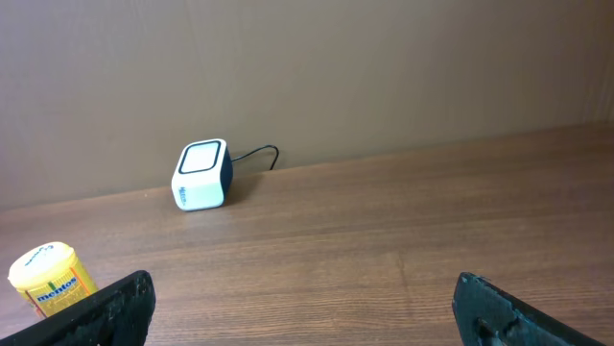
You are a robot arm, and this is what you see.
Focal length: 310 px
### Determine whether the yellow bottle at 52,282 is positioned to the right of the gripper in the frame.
No

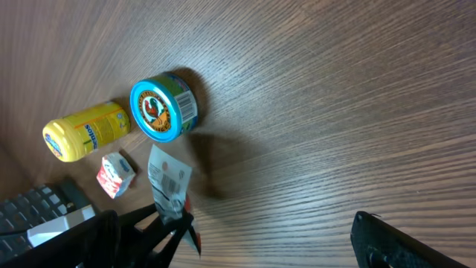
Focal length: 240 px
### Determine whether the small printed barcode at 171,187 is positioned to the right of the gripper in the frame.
No

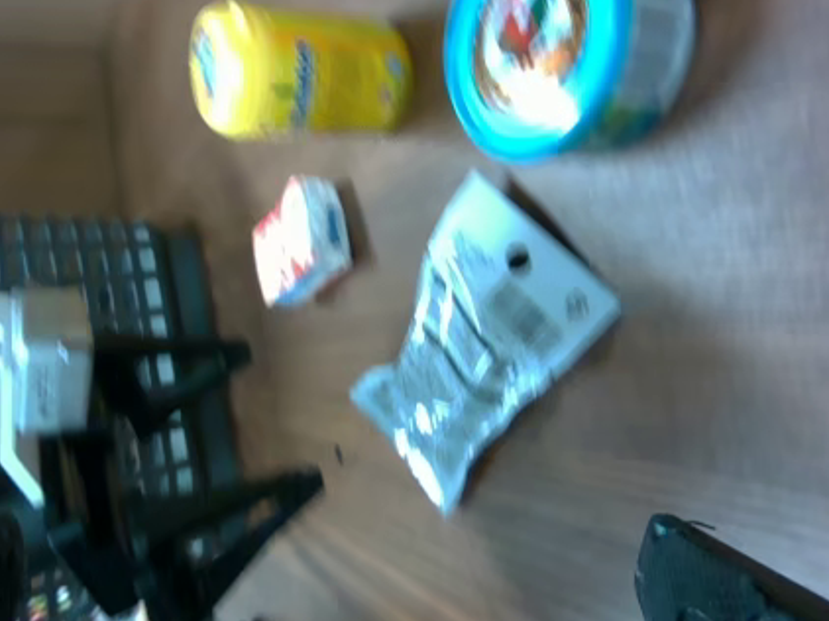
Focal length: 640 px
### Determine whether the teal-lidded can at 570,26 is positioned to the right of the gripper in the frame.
Yes

